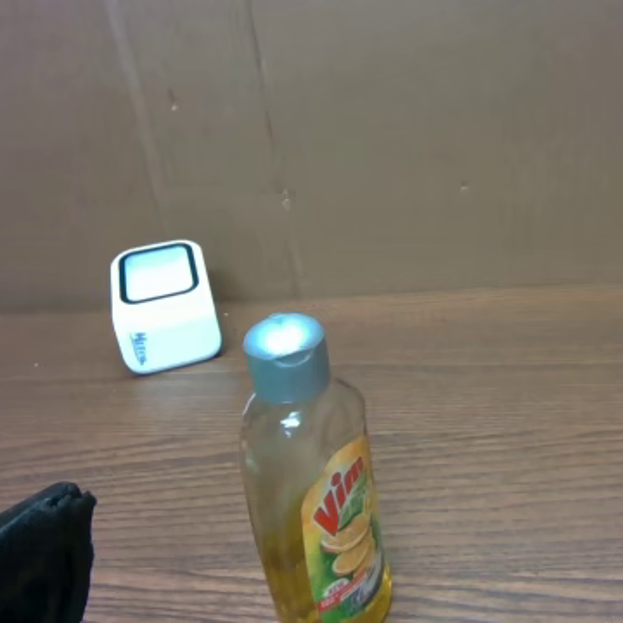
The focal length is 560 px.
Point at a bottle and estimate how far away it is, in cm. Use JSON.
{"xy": [307, 442], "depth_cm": 22.2}
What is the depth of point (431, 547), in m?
0.32
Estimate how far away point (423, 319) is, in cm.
57.6
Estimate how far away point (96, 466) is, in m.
0.41
